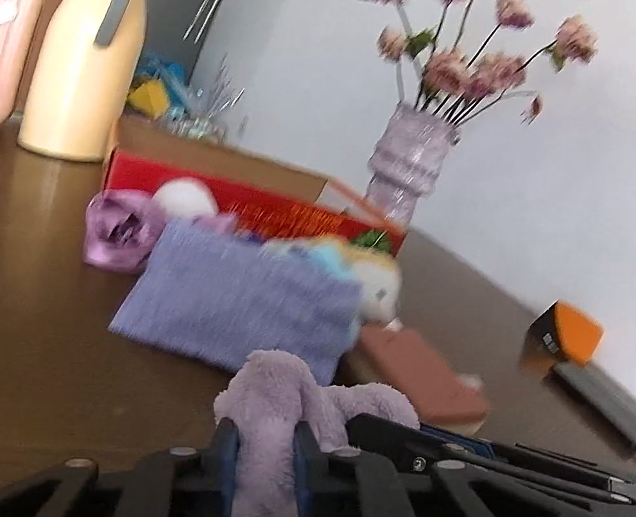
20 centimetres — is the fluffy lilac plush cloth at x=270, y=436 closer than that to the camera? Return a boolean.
True

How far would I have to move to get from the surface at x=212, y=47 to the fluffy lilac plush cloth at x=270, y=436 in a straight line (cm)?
316.2 centimetres

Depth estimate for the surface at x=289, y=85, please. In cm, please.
187.7 centimetres

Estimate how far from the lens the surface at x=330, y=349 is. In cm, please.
28.2 centimetres

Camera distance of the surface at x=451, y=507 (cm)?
7.5 centimetres

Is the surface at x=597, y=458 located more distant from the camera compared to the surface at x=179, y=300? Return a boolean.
True

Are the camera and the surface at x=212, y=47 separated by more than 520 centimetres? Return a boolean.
False

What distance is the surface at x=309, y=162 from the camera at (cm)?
164.6 centimetres

